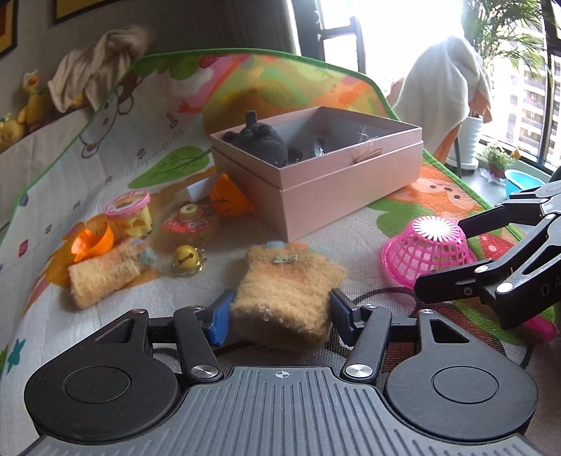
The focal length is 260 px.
What's the depth of point x=378, y=280 in this frame? (in centimeters) A rough figure will do.
Estimated at 18 cm.
How far are point x=117, y=245 and point x=246, y=91 from each other? (in centimeters) A rough figure will do.
They're about 36 cm apart.
From where this photo was taken, how far away is point x=86, y=256? (in centimeters) A rough figure will do.
The camera is 21 cm from point x=86, y=256.
Estimate depth: point x=117, y=245. (in centimeters) A rough figure will do.
Point x=117, y=245 sits about 23 cm away.
